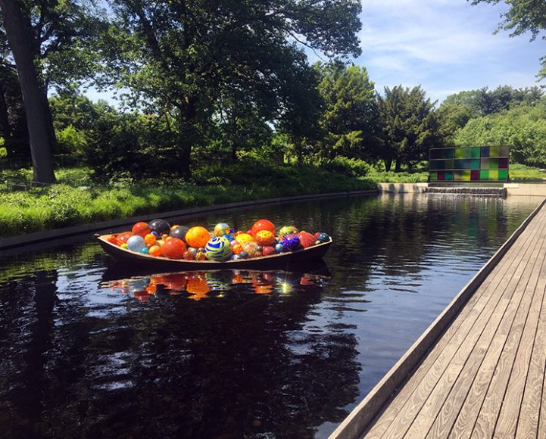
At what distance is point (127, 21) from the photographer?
34.2 m

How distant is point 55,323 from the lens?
829 centimetres

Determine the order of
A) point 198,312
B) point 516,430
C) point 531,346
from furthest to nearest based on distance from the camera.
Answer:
point 198,312, point 531,346, point 516,430

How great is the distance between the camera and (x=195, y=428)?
4.86 m

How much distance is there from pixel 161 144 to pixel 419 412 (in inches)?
1348

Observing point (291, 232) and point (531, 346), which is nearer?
point (531, 346)

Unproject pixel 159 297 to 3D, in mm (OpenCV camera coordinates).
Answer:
(-2646, 1808, 10000)

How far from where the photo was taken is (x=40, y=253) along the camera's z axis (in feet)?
49.8

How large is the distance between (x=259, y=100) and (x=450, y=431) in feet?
109

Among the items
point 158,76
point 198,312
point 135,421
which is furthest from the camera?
point 158,76

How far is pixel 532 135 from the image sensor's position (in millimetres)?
75500

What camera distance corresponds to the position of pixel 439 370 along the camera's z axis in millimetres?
5473

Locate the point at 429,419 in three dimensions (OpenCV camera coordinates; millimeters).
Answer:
(1593, 2045, 4383)

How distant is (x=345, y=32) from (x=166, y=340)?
35.7 m

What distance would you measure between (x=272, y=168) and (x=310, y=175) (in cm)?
584

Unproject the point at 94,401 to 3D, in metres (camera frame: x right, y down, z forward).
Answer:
(-2.27, 2.32, 5.46)

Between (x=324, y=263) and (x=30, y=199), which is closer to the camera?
(x=324, y=263)

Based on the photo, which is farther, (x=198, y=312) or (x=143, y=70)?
(x=143, y=70)

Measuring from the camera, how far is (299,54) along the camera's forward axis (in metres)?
37.8

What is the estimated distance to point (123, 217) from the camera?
21922mm

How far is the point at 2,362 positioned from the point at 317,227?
16.1 m

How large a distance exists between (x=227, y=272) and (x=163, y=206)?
14.1 metres

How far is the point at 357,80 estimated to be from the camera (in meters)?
70.2
